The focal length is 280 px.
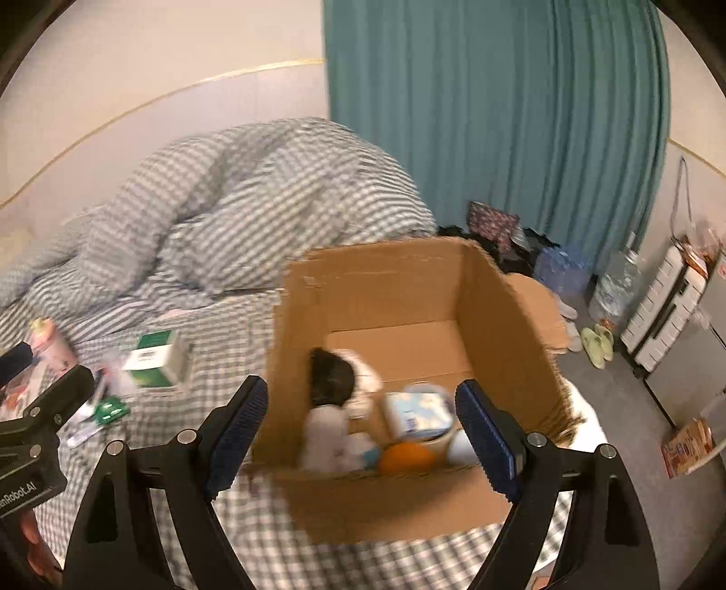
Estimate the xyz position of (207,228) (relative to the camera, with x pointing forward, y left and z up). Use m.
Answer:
(0.450, 0.290, 0.142)

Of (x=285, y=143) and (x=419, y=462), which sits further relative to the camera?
(x=285, y=143)

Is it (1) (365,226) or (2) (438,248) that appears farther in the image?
(1) (365,226)

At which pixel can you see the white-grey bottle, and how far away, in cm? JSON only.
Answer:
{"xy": [324, 431], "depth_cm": 24.9}

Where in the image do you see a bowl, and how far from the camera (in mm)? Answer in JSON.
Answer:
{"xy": [447, 398], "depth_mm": 309}

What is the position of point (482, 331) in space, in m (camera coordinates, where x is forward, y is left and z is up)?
(0.334, -0.152, -0.035)

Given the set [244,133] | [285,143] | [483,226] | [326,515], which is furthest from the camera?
[483,226]

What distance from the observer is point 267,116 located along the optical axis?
1.015 m

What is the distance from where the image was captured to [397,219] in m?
0.538

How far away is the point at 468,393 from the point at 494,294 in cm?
23.0

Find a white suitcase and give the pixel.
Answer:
[667,307]

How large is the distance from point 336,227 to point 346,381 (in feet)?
1.040

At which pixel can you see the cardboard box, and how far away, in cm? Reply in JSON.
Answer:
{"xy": [399, 291], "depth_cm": 39.8}

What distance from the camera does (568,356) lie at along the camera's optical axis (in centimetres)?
108.8

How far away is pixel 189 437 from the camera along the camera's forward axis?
6.6cm

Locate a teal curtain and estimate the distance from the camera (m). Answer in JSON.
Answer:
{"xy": [498, 114], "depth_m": 1.316}

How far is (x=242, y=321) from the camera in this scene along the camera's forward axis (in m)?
0.485

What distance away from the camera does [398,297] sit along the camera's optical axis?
405 millimetres

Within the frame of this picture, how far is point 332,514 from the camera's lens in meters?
0.159

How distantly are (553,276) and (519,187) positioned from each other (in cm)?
76.6

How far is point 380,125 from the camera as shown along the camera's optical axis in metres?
1.253

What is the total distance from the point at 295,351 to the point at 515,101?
6.484ft

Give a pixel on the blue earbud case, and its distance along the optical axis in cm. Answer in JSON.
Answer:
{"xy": [460, 447], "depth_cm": 25.9}
